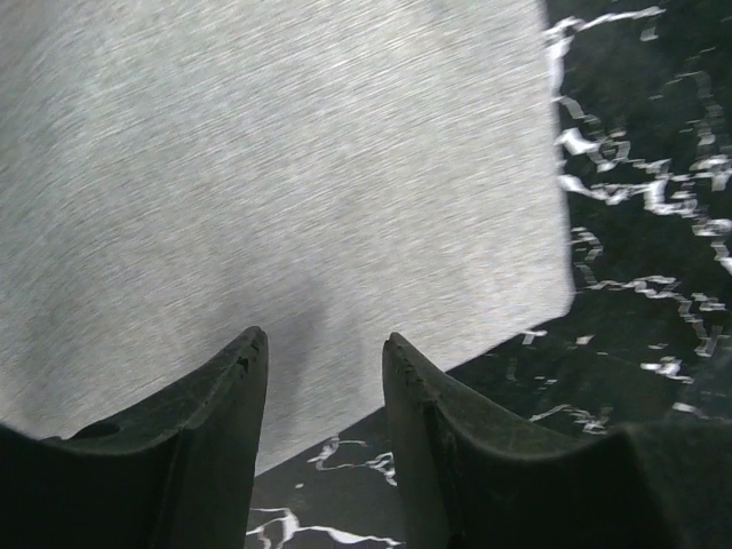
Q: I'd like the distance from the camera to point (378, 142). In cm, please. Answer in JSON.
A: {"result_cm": 16.3}
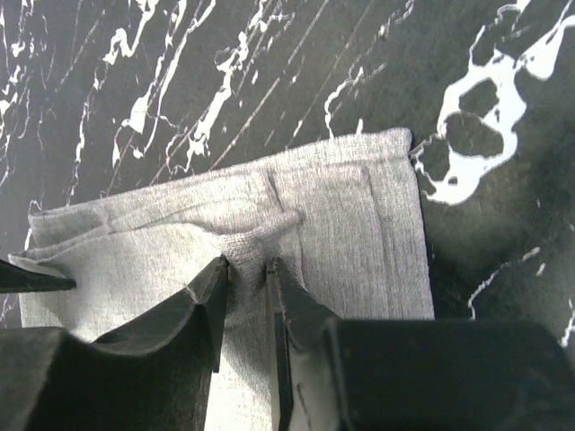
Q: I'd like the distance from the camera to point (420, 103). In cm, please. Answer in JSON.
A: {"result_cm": 12.4}
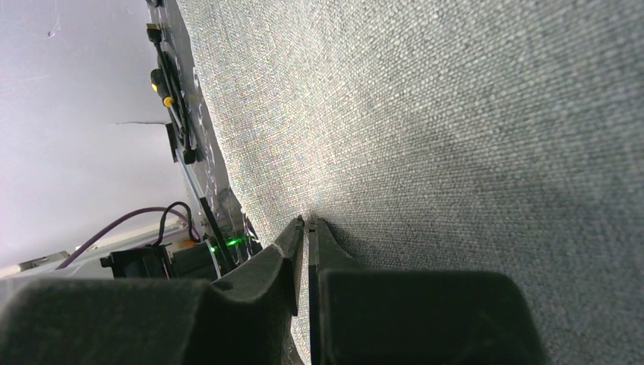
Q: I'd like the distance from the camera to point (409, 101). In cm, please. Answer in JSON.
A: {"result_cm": 8.1}
